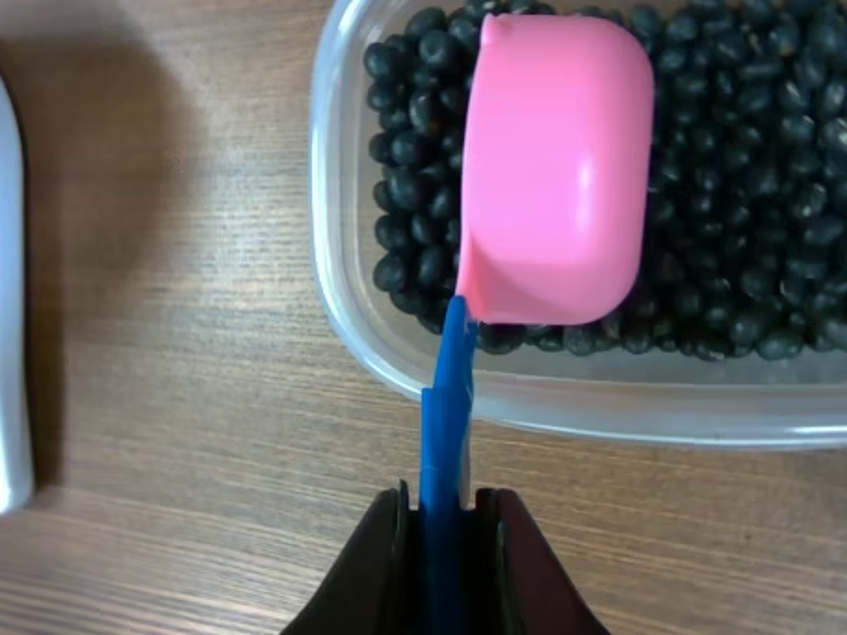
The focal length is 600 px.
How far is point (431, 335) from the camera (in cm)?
15.1
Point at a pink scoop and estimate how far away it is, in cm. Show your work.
Location: (561, 95)
Edges: (465, 165), (647, 177)
Span in pixels = √((647 − 465)² + (177 − 165)²) = 182 px
Actual span ≈ 3.8 cm
Depth = focal length × actual span / span in pixels = 600 × 3.8 / 182 = 12.5 cm
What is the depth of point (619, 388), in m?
0.13
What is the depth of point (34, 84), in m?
0.26
